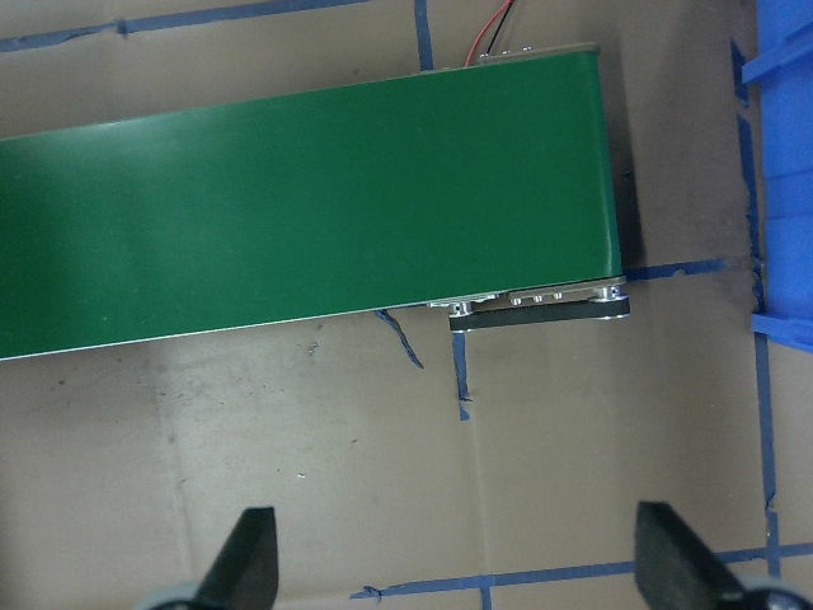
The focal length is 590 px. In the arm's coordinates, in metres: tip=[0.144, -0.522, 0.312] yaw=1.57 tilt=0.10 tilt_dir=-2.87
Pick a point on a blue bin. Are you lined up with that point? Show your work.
Blue bin: pixel (783, 66)
Spot straight below the gripper: (436, 369)
Gap right in the picture ≈ 0.247 m
Gap up in the picture ≈ 0.213 m
Picture right, in the arm's axes = (cos(yaw), sin(yaw)) = (cos(1.57), sin(1.57)) = (0.001, 1.000)
Picture up, in the arm's axes = (-sin(yaw), cos(yaw)) = (-1.000, 0.001)
Move = gap right * picture right + gap up * picture up = 0.247 * (0.001, 1.000) + 0.213 * (-1.000, 0.001) = (-0.213, 0.247) m
New position = tip + move = (0.144, -0.522) + (-0.213, 0.247) = (-0.069, -0.275) m
Distance to move = sqrt((-0.213)^2 + 0.247^2) = 0.326 m
Lined up (within 0.02 m)? 0.326 >= 0.02, so no
